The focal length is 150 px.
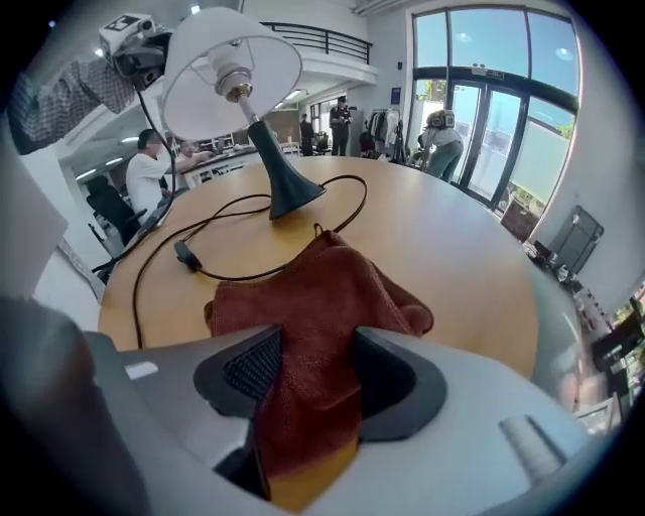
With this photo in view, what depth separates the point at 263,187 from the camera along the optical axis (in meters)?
0.363

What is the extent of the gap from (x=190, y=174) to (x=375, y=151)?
3932mm

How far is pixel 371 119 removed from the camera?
9.624ft

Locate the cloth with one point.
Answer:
(312, 292)

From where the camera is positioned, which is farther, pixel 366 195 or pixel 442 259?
pixel 366 195

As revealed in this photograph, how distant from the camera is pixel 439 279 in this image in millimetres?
141

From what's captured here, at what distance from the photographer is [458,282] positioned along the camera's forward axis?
0.136 meters

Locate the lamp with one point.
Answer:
[227, 66]

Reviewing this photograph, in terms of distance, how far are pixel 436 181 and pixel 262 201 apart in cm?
56.6

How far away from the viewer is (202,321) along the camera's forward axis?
11.3cm

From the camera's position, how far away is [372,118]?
2.887 m

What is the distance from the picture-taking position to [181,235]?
22.5 cm

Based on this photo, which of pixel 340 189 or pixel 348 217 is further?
pixel 340 189

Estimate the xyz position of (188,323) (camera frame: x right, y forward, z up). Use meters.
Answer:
(-0.124, 0.111, -0.066)

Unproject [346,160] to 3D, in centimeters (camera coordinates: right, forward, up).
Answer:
(11.8, 59.6, 40.5)

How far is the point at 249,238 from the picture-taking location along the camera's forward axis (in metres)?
0.203

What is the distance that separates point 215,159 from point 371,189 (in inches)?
62.85

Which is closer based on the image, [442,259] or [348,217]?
[442,259]

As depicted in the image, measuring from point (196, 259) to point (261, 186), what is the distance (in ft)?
0.901
